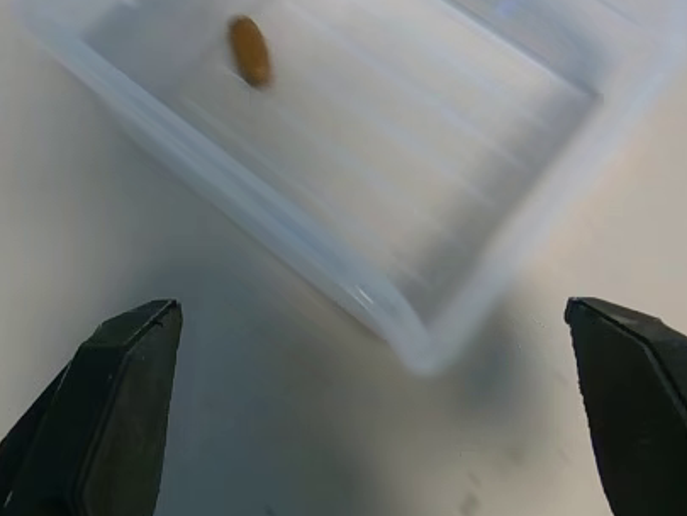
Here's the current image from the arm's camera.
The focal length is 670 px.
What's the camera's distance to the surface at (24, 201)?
173 mm
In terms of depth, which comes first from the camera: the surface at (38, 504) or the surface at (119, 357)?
the surface at (38, 504)
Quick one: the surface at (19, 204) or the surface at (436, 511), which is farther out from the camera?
the surface at (19, 204)
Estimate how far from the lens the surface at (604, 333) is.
108 mm
